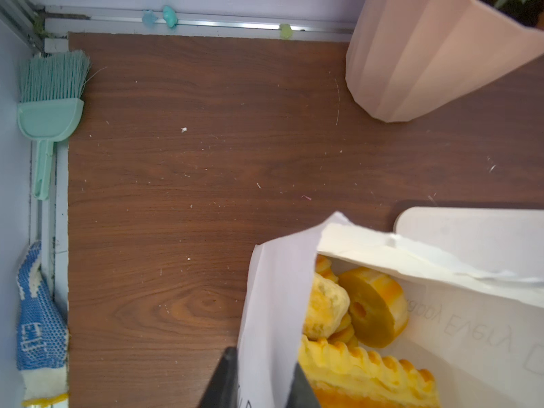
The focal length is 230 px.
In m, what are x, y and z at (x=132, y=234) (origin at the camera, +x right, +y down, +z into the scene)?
(-0.200, 0.041, 0.309)

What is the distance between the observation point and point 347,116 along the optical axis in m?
0.391

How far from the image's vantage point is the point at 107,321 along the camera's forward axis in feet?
0.940

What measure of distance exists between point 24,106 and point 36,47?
0.096 m

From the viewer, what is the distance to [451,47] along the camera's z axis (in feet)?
0.759

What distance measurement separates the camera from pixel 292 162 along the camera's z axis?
36.4 centimetres

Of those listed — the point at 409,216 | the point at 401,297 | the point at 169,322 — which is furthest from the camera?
the point at 409,216

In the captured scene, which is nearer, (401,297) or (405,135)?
(401,297)

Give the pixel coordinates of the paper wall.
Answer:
[274,300]

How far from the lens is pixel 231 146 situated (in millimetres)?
353

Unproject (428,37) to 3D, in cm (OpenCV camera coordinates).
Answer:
(14.6, -14.6, 23.6)

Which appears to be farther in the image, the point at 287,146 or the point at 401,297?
the point at 287,146

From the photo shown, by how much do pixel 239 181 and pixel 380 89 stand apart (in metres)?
0.223

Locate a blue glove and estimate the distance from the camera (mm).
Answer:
[38, 318], 275 mm

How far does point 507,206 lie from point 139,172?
1.926 ft

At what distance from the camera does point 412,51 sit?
0.256 m

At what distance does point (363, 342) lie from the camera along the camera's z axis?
0.829 feet

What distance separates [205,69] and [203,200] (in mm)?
199

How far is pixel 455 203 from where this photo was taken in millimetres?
393

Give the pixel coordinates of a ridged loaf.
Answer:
[369,371]

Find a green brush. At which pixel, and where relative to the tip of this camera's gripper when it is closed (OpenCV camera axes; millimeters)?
(50, 105), offset (-316, -189, 222)

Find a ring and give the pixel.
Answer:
(373, 310)

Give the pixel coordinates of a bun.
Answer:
[323, 307]
